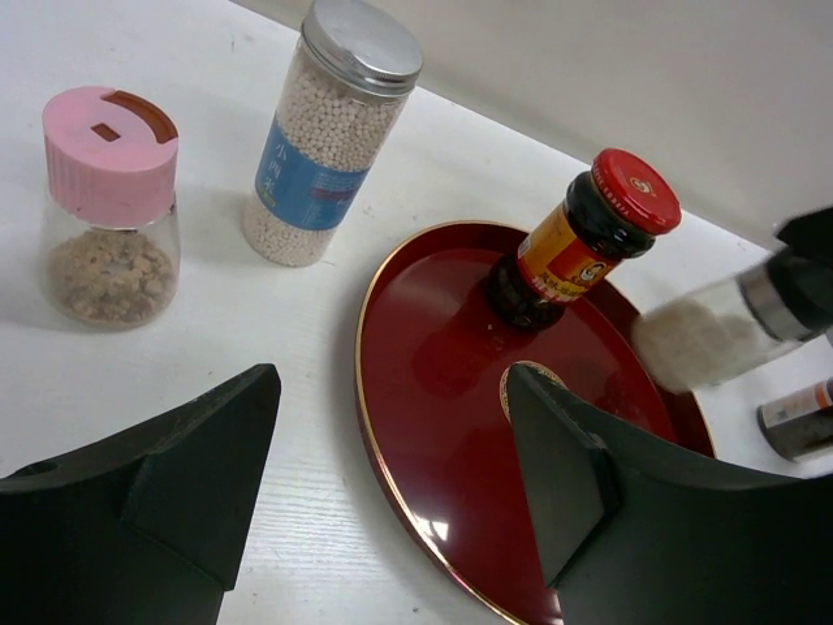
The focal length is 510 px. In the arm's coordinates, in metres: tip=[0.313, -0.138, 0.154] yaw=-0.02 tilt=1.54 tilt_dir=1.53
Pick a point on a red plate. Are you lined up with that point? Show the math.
Red plate: at (435, 352)
Spot straight below the gripper: (266, 507)
Gap right in the image ≈ 0.096 m
Gap up in the image ≈ 0.116 m
Image right, in the arm's axes = (cos(yaw), sin(yaw)) = (cos(-0.02), sin(-0.02)) = (1.000, -0.020)
Image up, in the arm's axes = (-sin(yaw), cos(yaw)) = (0.020, 1.000)
Move = gap right * image right + gap up * image up = 0.096 * (1.000, -0.020) + 0.116 * (0.020, 1.000) = (0.098, 0.114) m
New position = tip + move = (0.313, -0.138) + (0.098, 0.114) = (0.411, -0.024) m
Length of the move = sqrt(0.098^2 + 0.114^2) = 0.150 m
Lined up (within 0.02 m)? 0.150 >= 0.02, so no
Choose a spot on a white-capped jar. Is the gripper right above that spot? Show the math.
White-capped jar: at (357, 61)
Spot straight below the gripper: (266, 507)
Gap right in the image ≈ -0.025 m, after correcting for the viewing angle (in raw pixels, the point is right of the landing spot)
Gap up in the image ≈ 0.148 m
Image right, in the arm's axes = (cos(yaw), sin(yaw)) = (cos(-0.02), sin(-0.02)) = (1.000, -0.020)
Image up, in the arm's axes = (-sin(yaw), cos(yaw)) = (0.020, 1.000)
Move = gap right * image right + gap up * image up = -0.025 * (1.000, -0.020) + 0.148 * (0.020, 1.000) = (-0.022, 0.148) m
New position = tip + move = (0.313, -0.138) + (-0.022, 0.148) = (0.291, 0.010) m
Length of the move = sqrt((-0.022)^2 + 0.148^2) = 0.150 m
Lined up (within 0.02 m)? 0.150 >= 0.02, so no
